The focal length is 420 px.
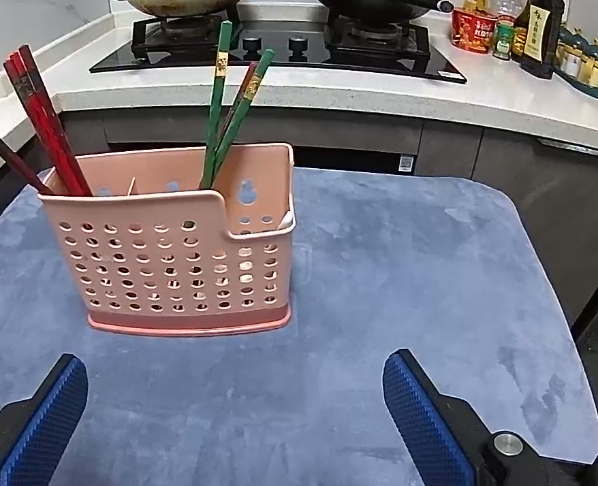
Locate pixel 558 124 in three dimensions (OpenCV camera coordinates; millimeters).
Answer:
(502, -221, 671)

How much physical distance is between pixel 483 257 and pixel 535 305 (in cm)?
8.4

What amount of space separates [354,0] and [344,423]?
31.18 inches

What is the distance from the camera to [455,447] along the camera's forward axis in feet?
0.26

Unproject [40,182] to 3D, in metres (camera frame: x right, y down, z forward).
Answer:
(-0.181, -0.044, 0.256)

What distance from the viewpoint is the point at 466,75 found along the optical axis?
0.80 m

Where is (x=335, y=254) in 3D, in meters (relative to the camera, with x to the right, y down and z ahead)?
(0.038, 0.012, 0.440)

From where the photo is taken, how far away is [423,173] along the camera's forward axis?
0.78m

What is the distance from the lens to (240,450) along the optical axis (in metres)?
0.28

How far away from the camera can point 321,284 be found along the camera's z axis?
40.8 centimetres

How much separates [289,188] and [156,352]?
0.18 m

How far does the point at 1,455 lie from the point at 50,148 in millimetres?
283

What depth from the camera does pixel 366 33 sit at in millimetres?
862

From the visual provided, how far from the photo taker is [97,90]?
2.190ft

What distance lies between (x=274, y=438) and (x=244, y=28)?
3.306 ft

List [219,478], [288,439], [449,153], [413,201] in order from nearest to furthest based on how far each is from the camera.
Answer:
[219,478]
[288,439]
[413,201]
[449,153]

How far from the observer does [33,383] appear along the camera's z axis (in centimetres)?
29.8

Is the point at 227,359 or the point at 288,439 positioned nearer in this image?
the point at 288,439

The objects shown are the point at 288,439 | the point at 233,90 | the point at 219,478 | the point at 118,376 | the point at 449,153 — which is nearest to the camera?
the point at 219,478

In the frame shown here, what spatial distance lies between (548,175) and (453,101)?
0.28 m

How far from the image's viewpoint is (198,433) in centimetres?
28.6

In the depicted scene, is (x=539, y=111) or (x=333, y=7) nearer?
(x=539, y=111)

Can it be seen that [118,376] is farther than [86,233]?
Yes
